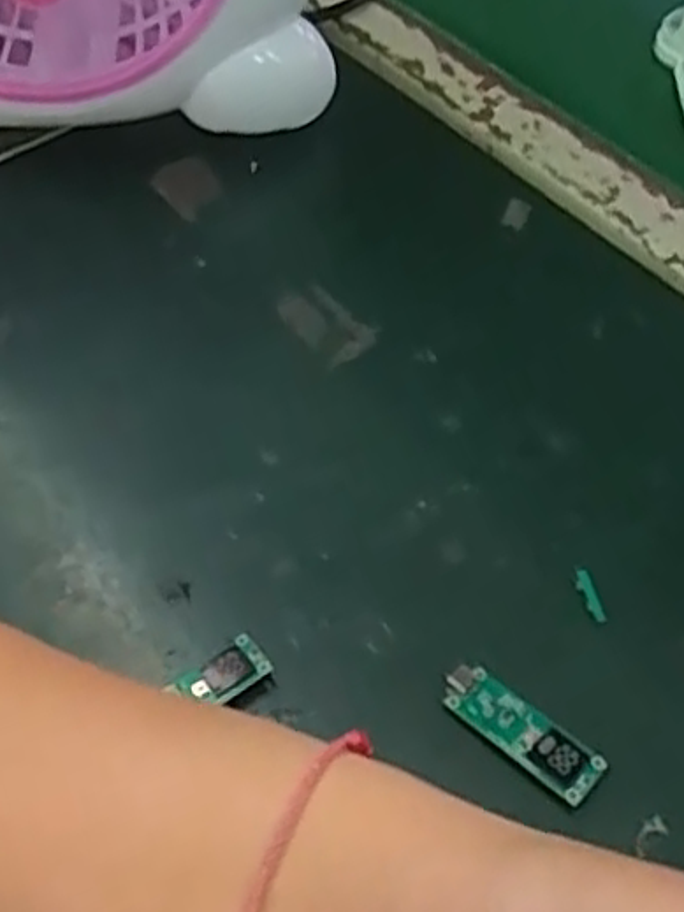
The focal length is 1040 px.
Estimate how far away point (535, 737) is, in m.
0.319
